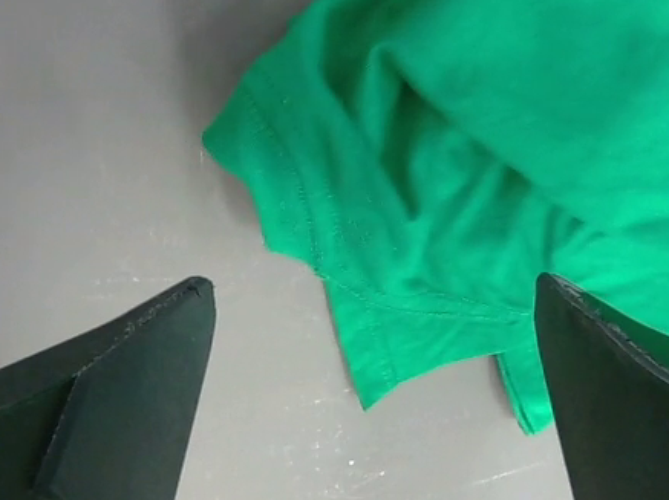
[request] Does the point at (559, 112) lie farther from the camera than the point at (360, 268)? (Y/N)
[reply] N
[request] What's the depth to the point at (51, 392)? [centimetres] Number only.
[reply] 8.1
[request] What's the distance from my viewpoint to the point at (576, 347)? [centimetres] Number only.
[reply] 11.5
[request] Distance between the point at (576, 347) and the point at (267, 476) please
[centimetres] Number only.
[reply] 19.7
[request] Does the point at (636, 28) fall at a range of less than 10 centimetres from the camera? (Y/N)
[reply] N
